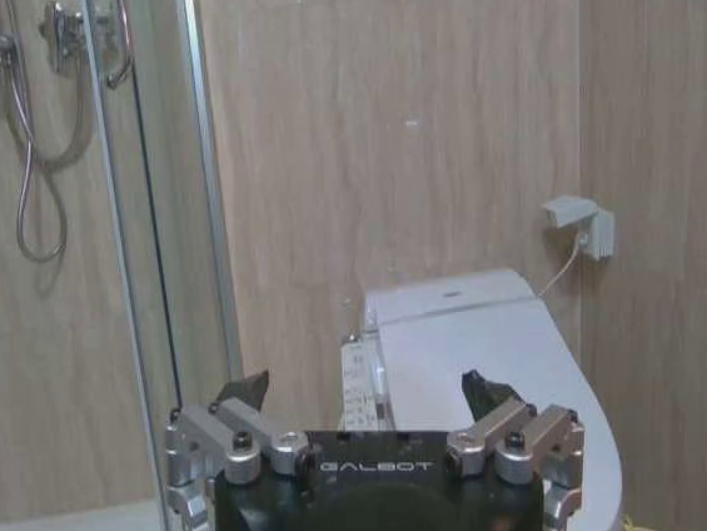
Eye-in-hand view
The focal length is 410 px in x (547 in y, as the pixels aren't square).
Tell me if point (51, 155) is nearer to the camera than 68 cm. No
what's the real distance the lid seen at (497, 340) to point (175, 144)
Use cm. Around 87 cm.
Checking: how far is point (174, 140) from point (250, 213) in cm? approx 25 cm
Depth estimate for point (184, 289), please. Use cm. The depth is 104 cm.
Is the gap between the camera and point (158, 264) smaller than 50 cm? No
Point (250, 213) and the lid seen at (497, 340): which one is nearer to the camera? Going with the lid seen at (497, 340).
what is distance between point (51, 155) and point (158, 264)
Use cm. They're about 55 cm apart.
